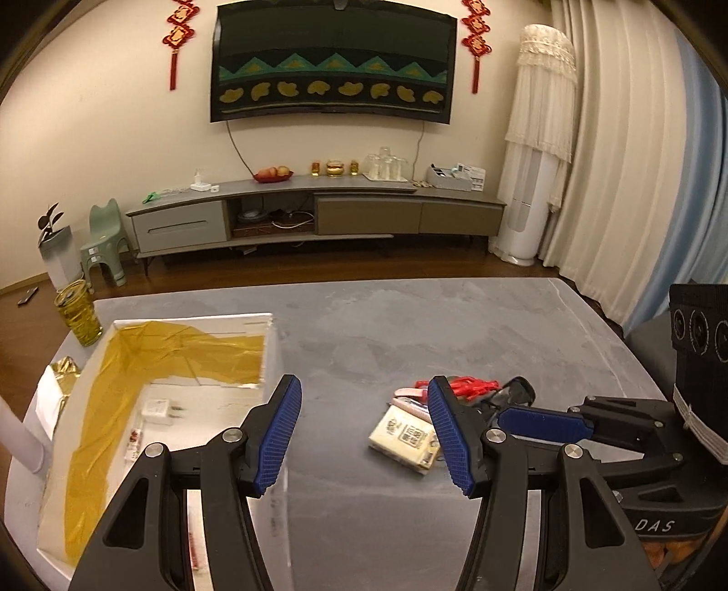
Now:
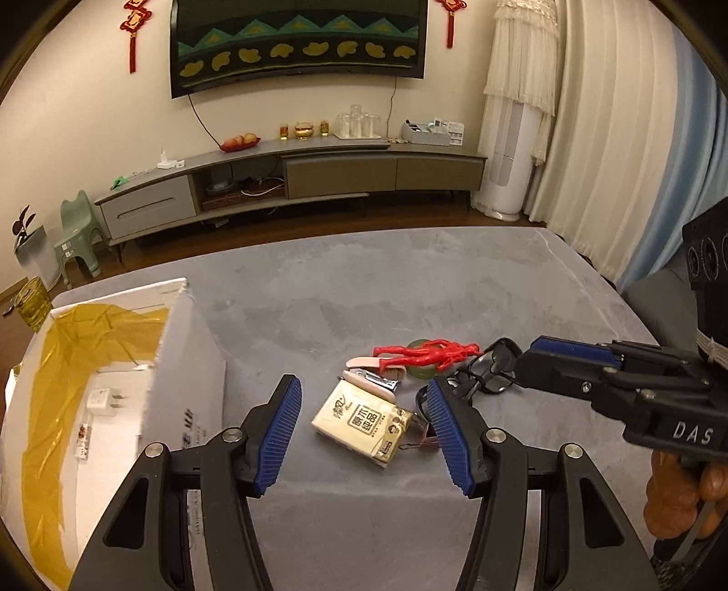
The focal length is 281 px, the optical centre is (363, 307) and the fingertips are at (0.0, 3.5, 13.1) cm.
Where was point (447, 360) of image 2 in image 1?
[474, 393]
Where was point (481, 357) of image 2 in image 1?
[499, 391]
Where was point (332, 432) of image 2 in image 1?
[386, 445]
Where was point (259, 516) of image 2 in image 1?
[319, 514]
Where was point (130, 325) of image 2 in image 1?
[203, 346]
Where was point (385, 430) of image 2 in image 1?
[427, 444]
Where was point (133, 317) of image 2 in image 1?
[209, 339]
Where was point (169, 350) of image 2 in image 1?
[267, 377]
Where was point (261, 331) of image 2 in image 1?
[316, 362]
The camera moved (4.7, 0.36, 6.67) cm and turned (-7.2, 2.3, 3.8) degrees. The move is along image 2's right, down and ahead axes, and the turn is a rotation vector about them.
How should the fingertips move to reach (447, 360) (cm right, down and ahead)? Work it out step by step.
Same point in image 1: (474, 393)
Lens distortion: too large to triangulate
Depth by eye ≈ 26.6 cm
Right of the camera ≈ 8.4 cm
Down from the camera ≈ 5.3 cm
From the fingertips = (right, down, depth) − fingertips = (8.4, 5.3, 26.6) − (0.0, 3.5, 13.1) = (8.4, 1.8, 13.5) cm
Is that point where the fingertips would close? no
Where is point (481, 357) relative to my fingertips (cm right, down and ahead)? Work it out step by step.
Same point in image 1: (499, 391)
Lens distortion: too large to triangulate
Depth by eye ≈ 28.1 cm
Right of the camera ≈ 12.7 cm
Down from the camera ≈ 5.4 cm
From the fingertips = (right, down, depth) − fingertips = (12.7, 5.4, 28.1) − (0.0, 3.5, 13.1) = (12.7, 1.9, 15.0) cm
Is that point where the fingertips would close? no
